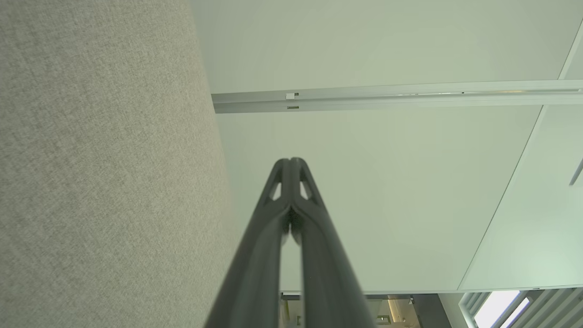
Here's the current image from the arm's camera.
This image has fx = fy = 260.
Hey, which is nearer the camera, the spot at (426, 138) or the spot at (189, 134)? Tell me briefly.
Answer: The spot at (189, 134), I think.
Hey, which is nearer the camera, the spot at (453, 158) or the spot at (255, 44)? Tell me briefly.
Answer: The spot at (255, 44), I think.
Hey, which is nearer the camera, the spot at (451, 135) or the spot at (205, 291)? Tell me briefly.
Answer: The spot at (205, 291), I think.
Please report the distance between the lens and the spot at (168, 81). Tell me briefly.
Answer: The spot at (168, 81) sits about 27.2 centimeters away.
